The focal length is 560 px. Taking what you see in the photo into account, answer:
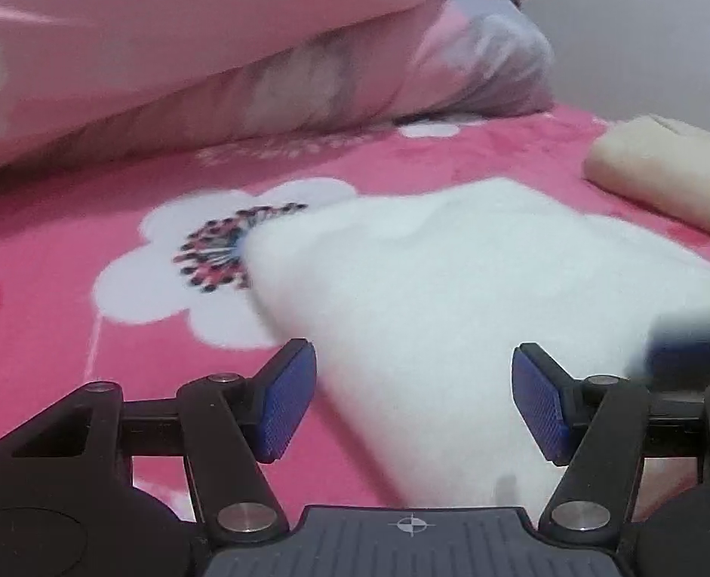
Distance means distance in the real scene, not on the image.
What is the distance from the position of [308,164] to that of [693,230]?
0.396 m

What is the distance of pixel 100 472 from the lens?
0.072 meters

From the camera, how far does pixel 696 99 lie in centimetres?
128.1

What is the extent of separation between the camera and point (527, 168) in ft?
1.982

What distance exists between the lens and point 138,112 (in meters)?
0.524

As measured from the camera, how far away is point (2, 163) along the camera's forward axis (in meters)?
0.432

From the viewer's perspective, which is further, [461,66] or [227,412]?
[461,66]

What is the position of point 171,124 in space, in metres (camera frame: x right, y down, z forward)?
(-0.195, -0.166, 0.549)

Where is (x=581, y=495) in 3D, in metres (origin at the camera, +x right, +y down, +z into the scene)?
(0.028, 0.028, 0.066)

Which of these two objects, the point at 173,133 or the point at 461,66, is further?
the point at 461,66

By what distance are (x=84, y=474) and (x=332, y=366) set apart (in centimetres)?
19.2

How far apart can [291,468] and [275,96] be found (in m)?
0.454

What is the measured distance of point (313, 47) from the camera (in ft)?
1.943

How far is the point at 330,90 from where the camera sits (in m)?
0.618

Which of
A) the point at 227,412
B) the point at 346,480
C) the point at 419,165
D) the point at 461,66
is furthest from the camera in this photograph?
the point at 461,66

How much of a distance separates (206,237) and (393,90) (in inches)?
13.72

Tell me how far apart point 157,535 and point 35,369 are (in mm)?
281

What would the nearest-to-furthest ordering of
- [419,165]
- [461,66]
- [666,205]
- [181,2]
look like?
[181,2], [666,205], [419,165], [461,66]

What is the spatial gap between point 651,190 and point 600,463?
0.526 meters

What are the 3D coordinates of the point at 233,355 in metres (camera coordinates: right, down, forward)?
(-0.069, 0.039, 0.316)

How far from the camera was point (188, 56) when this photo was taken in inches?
18.01

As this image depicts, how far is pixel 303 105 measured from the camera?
24.07 inches

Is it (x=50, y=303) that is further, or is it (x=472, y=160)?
(x=472, y=160)
